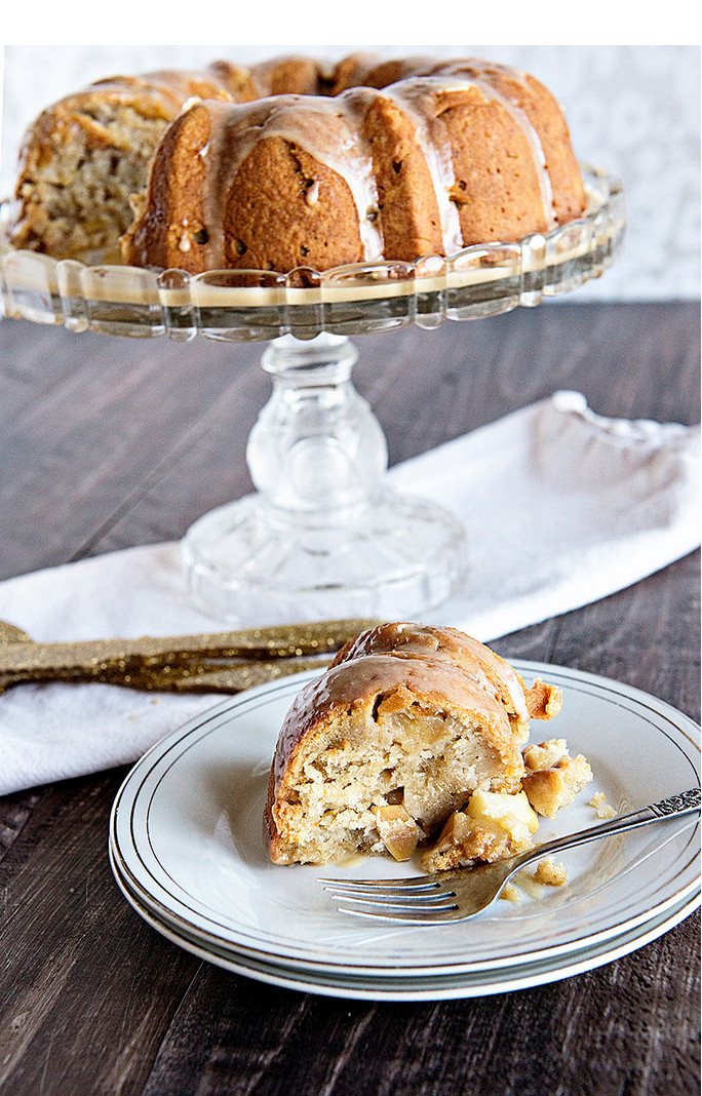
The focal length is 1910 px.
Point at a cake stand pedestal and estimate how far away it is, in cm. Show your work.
Location: (320, 510)
Edges: (299, 339), (334, 615)
Size in pixels = √((334 - 299)² + (615 - 339)²) = 278 px
Physical size ≈ 12.8 cm
Depth = focal length · physical size / size in pixels = 1910 · 12.8 / 278 = 87.9 cm
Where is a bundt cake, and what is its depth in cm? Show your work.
Location: (297, 165)
Edges: (20, 179), (569, 152)
Size in pixels = √((569 - 20)² + (179 - 152)²) = 550 px
Physical size ≈ 22.2 cm
Depth = focal length · physical size / size in pixels = 1910 · 22.2 / 550 = 77.1 cm
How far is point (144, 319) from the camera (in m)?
0.77
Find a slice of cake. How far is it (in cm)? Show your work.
Location: (400, 746)
Edges: (265, 819), (543, 682)
Size in pixels = √((543 - 265)² + (819 - 682)²) = 310 px
Physical size ≈ 10.2 cm
Depth = focal length · physical size / size in pixels = 1910 · 10.2 / 310 = 62.8 cm
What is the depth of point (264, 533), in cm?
91.3
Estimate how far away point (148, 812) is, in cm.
64.6
